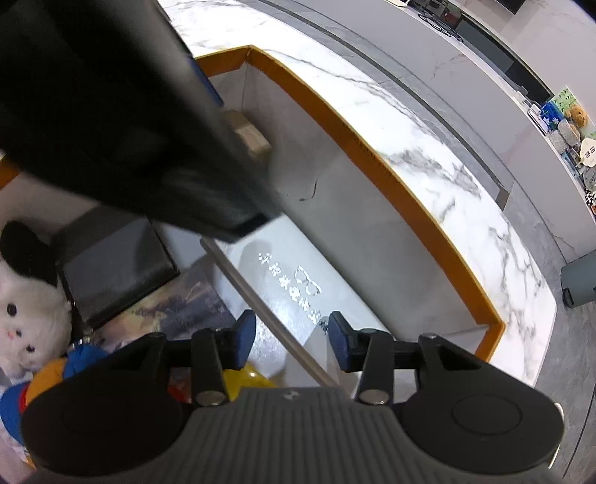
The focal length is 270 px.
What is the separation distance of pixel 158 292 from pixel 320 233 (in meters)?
0.121

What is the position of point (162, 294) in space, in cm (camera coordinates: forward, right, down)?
(16.7, -8.6, 2.8)

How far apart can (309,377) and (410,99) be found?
1328 millimetres

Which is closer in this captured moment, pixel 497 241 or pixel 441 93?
pixel 497 241

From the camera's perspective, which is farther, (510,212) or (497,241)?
(510,212)

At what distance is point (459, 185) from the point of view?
0.891 feet

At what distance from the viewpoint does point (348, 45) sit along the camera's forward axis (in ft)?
3.950

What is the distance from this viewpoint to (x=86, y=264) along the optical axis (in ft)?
0.516

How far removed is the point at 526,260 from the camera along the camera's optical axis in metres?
0.268

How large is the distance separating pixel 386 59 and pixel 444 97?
38.6 cm

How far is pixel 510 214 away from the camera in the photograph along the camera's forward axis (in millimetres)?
921

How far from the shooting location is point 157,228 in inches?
7.15

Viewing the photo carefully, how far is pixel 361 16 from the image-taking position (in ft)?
3.827

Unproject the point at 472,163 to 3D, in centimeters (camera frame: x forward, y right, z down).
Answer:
(99.8, 78.1, -38.6)

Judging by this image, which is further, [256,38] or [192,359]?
[256,38]

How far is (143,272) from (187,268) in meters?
0.031

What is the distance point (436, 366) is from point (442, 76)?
1.528m

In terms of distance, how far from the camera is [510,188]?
994 mm

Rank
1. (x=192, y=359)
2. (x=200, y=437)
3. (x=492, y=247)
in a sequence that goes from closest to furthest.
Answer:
(x=200, y=437) → (x=192, y=359) → (x=492, y=247)

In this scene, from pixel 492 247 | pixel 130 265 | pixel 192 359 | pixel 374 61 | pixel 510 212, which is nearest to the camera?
pixel 192 359

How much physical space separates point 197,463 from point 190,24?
0.497m

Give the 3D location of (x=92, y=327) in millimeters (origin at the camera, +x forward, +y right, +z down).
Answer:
(145, -136, 51)

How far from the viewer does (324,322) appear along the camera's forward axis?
182mm
